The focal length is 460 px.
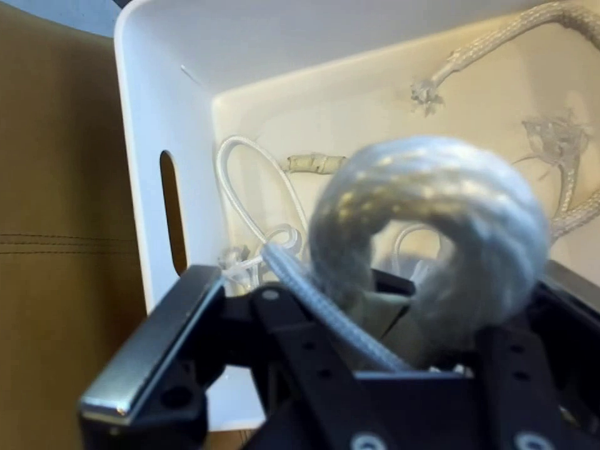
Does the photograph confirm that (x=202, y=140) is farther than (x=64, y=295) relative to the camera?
Yes

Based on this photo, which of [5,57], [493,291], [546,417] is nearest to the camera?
[546,417]

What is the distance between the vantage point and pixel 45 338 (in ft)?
0.912

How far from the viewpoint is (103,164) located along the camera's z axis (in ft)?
1.198

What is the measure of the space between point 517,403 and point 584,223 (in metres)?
0.362

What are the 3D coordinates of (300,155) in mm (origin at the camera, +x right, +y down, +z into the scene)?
(0, -65, 431)

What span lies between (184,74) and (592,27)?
1.112 ft

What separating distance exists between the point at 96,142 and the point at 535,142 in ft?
1.185

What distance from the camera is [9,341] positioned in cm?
25.4

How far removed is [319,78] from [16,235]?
29.0 centimetres

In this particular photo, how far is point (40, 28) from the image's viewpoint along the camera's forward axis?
0.319 m

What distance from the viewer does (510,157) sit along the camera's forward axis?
400 millimetres

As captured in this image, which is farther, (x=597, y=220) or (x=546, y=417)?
(x=597, y=220)

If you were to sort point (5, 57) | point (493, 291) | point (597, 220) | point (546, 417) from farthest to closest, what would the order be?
1. point (597, 220)
2. point (5, 57)
3. point (493, 291)
4. point (546, 417)

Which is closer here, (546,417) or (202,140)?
(546,417)

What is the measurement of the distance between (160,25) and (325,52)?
151mm

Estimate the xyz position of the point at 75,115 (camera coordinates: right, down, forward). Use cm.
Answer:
(-17.4, -8.5, 34.3)

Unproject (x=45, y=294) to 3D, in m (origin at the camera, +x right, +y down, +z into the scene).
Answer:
(-0.166, 0.045, 0.287)

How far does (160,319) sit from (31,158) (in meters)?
0.249

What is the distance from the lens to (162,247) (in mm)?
313

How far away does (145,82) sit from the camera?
328 mm

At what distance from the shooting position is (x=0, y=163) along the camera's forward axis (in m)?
0.275

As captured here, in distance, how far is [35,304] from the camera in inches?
10.92
